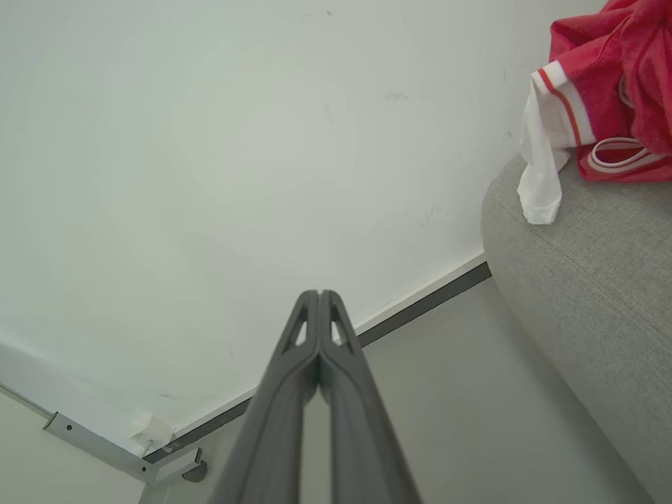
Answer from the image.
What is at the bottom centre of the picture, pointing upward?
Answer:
Your gripper's fingers
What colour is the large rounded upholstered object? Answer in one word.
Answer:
Grey
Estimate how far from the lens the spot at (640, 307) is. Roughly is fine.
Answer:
21 centimetres
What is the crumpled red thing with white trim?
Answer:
It is a piece of fabric, possibly a garment.
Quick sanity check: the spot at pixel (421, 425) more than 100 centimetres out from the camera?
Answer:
no
